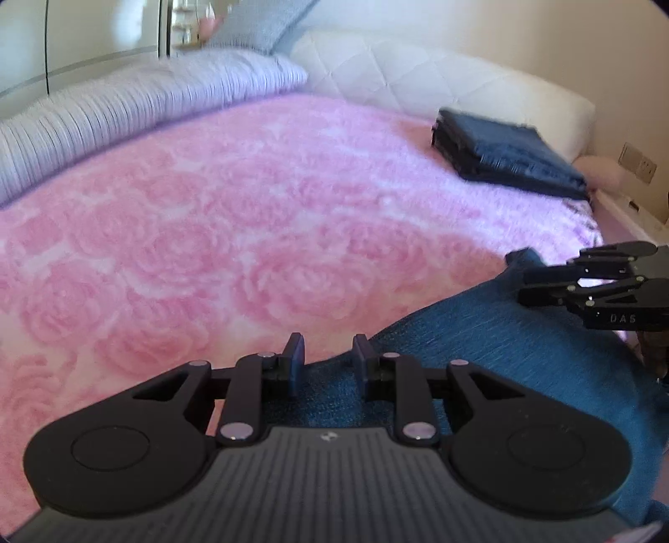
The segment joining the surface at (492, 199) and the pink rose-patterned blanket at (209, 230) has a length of 427 mm.
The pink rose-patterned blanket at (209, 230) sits 310 mm from the camera.
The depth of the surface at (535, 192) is 513 mm.
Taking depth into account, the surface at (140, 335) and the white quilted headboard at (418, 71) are 917 mm apart.
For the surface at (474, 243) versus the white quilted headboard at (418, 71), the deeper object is the white quilted headboard at (418, 71).
